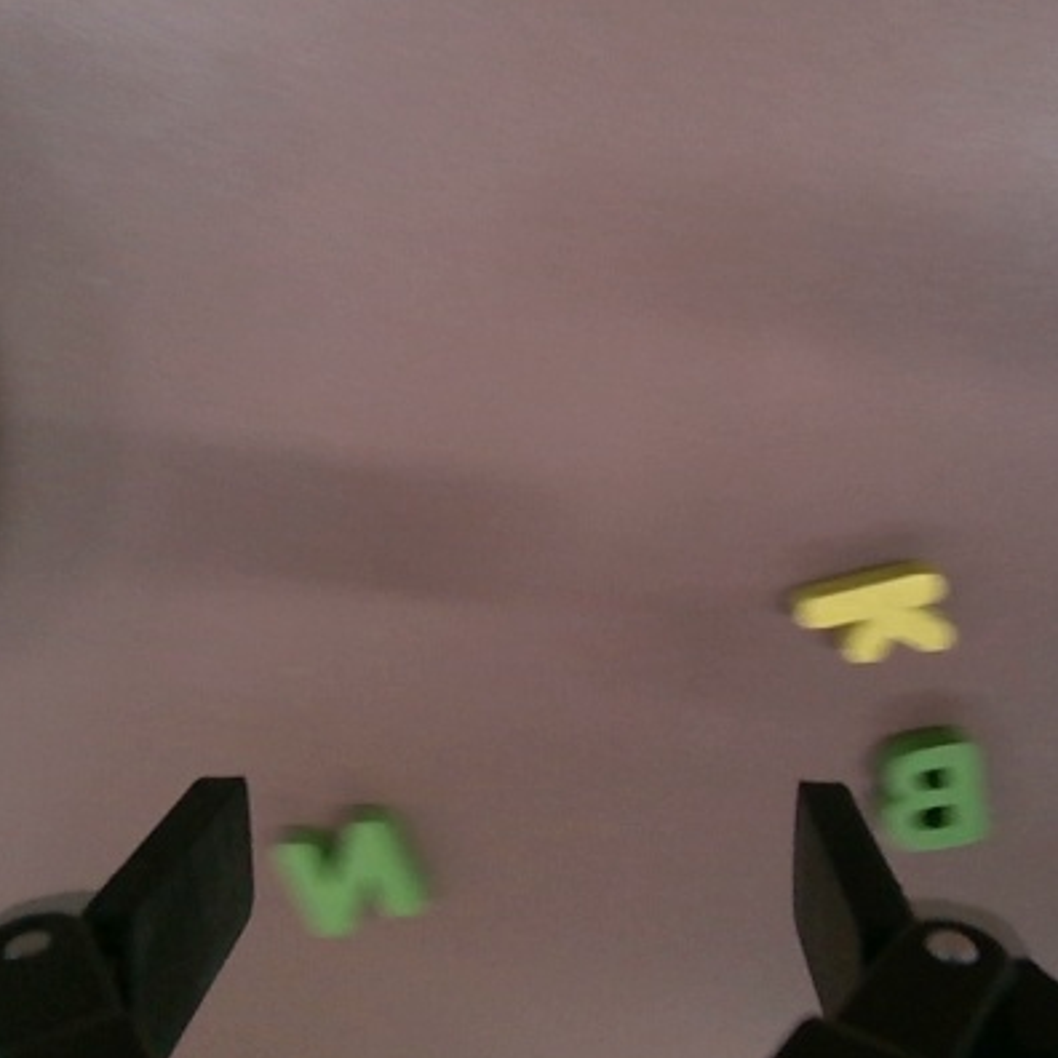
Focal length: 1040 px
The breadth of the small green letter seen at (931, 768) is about 0.026 m.
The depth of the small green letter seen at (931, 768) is 0.264 m.
